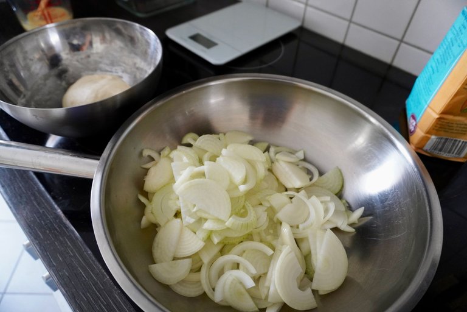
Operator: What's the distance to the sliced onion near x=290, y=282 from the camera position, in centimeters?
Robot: The depth is 48.9 cm.
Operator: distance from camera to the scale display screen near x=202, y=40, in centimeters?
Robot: Looks like 80.4 cm.
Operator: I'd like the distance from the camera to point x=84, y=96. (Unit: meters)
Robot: It's about 0.635 m away.
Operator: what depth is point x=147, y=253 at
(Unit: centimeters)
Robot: Close to 52.1 cm.
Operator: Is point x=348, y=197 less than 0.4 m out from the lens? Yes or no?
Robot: No
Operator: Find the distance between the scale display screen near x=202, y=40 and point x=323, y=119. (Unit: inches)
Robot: Around 12.4 in.
